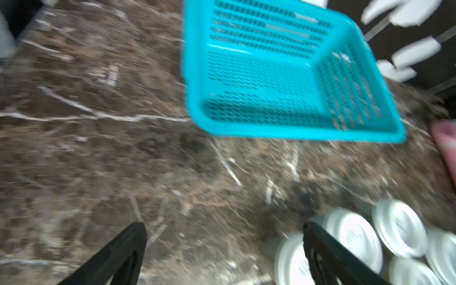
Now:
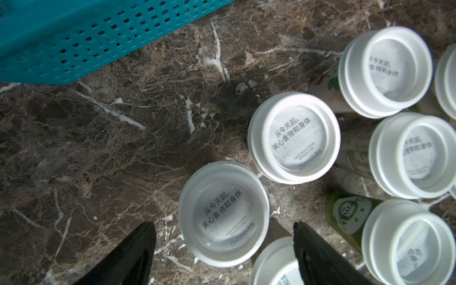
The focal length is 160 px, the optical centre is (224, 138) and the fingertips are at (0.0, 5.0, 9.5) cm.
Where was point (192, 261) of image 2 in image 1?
out of view
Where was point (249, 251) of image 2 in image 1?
out of view
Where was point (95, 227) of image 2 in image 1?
[178, 243]
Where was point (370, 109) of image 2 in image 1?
[393, 246]
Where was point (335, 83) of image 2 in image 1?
[370, 219]
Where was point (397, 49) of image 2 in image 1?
[406, 217]
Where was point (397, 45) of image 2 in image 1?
[406, 215]
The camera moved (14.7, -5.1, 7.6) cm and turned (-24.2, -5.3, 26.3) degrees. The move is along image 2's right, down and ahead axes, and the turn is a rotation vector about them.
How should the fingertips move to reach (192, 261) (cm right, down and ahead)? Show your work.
Same point in image 1: out of view, so can't triangulate
Depth by eye ≈ 18.8 cm
Right of the camera ≈ -3.7 cm
Down from the camera ≈ 13.6 cm
From the fingertips = (right, down, depth) - fingertips = (-3.7, 13.6, 18.8) - (0.0, 5.0, 9.5) = (-3.7, 8.6, 9.3) cm
Between the fingers? no
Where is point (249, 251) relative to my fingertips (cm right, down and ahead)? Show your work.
Same point in image 1: out of view, so can't triangulate
Depth by eye ≈ 11.3 cm
Right of the camera ≈ 1.8 cm
Down from the camera ≈ 7.5 cm
From the fingertips = (right, down, depth) - fingertips = (1.8, 7.5, 11.3) - (0.0, 5.0, 9.5) = (1.8, 2.5, 1.8) cm
Between the fingers? no
